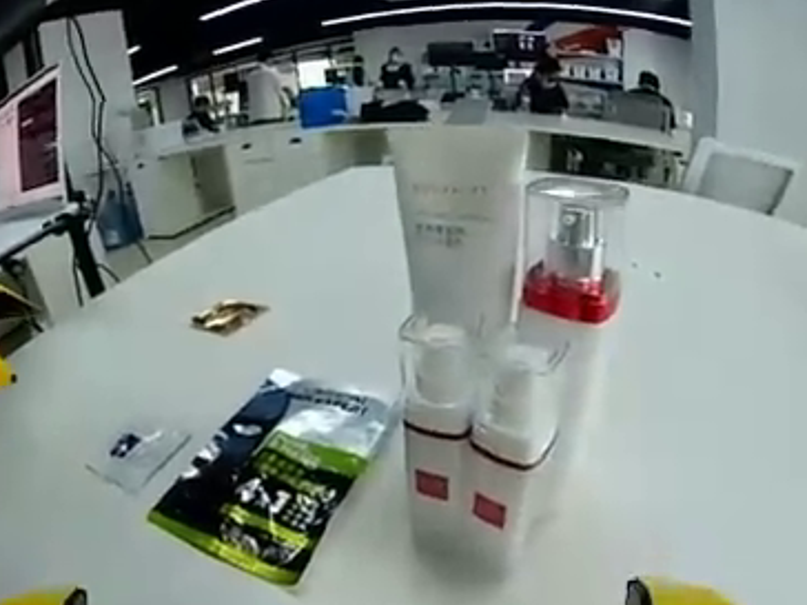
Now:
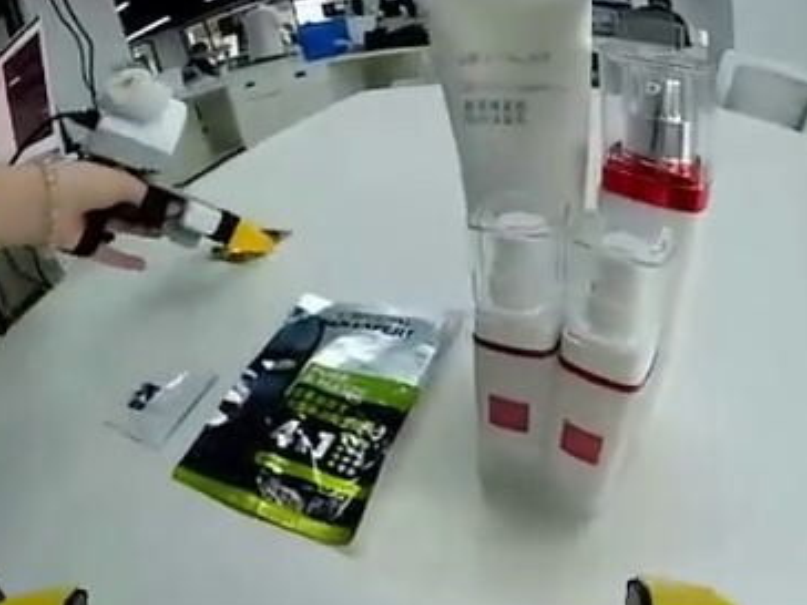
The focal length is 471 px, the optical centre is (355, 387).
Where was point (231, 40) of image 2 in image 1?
[233, 97]
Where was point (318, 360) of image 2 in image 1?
[282, 428]
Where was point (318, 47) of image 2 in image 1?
[315, 115]
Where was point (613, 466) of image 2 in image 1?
[517, 531]
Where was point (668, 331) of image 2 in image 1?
[574, 420]
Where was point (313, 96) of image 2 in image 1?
[306, 164]
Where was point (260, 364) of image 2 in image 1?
[231, 427]
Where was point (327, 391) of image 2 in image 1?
[287, 456]
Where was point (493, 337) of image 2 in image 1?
[419, 423]
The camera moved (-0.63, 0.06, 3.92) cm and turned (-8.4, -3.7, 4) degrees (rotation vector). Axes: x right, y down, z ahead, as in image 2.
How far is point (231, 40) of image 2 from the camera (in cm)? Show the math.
In image 1: (233, 97)
Lens distortion: too large to triangulate
Depth by eye ≈ 417.9 cm
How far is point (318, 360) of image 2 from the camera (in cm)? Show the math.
In image 1: (282, 428)
Lens distortion: small
Without the rotation = (282, 428) rotated by (8.4, 3.7, -4) degrees = (314, 363)
Disparity in x = 314 - 318 = -4 px, too small to triangulate
Depth by eye ≈ 27.9 cm
